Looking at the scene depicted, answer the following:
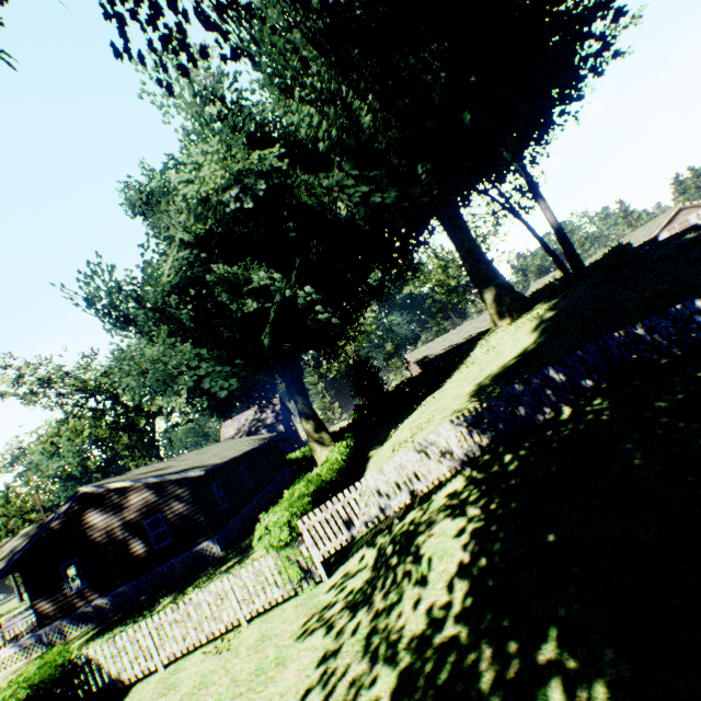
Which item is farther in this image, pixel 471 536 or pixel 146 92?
pixel 146 92

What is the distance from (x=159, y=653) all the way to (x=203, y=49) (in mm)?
14782

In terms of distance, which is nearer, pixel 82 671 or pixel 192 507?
pixel 82 671

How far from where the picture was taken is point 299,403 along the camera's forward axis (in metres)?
28.5

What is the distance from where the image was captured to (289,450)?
5469 centimetres

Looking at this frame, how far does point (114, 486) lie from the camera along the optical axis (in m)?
19.4

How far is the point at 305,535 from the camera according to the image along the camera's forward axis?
9.85m

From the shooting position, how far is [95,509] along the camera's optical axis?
19266 millimetres

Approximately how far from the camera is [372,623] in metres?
6.96

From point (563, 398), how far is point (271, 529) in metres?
9.58

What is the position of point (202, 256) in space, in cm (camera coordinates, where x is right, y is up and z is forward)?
(-774, 488, 1828)

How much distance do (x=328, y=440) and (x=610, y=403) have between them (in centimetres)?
2148

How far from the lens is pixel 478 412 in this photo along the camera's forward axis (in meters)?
10.1

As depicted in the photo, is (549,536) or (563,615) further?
(549,536)

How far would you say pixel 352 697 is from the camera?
5.49 meters

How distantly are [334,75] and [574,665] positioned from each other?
1783cm

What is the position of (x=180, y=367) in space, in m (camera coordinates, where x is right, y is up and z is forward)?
(-11.71, -1.17, 24.09)

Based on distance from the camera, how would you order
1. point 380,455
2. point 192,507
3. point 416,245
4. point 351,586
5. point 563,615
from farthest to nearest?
point 416,245
point 192,507
point 380,455
point 351,586
point 563,615

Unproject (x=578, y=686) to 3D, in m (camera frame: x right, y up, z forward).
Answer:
(2.62, -3.85, 4.02)

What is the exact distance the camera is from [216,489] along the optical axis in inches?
1139

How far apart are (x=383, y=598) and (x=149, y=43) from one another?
11.3 meters

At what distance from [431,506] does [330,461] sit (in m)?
10.5

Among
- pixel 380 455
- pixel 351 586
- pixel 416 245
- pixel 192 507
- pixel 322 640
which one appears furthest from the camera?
pixel 416 245
